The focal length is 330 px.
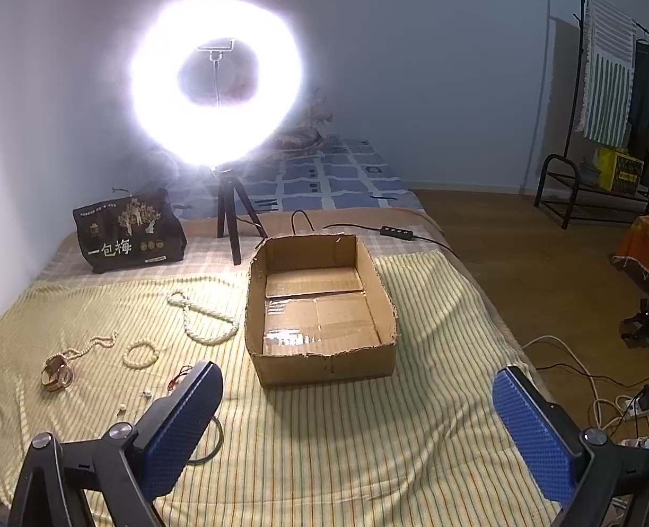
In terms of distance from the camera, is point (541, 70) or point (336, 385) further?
point (541, 70)

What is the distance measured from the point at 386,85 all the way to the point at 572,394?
67.61 inches

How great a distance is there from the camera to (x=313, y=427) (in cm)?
32.3

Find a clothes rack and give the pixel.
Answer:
(629,102)

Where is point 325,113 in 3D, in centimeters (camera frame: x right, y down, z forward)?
(-0.4, -61.9, 124.7)

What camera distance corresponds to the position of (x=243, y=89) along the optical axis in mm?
500

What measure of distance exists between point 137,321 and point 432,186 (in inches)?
74.45

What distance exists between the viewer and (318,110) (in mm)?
1224

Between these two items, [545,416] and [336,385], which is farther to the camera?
[336,385]

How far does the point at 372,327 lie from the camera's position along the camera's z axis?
1.464ft

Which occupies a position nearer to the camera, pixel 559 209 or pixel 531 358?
pixel 531 358

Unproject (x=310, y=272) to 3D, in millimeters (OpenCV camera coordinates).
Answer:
(-23, 16, 566)

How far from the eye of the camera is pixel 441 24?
1.408 metres

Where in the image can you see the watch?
(57, 372)

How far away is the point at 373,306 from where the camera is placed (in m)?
0.465

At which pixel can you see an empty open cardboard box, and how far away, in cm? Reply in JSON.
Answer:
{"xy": [321, 308], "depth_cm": 48.7}

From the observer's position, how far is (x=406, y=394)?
0.353 meters

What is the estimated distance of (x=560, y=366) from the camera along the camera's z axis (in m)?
0.733

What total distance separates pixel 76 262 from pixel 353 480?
76.6 cm

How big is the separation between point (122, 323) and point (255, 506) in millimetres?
373
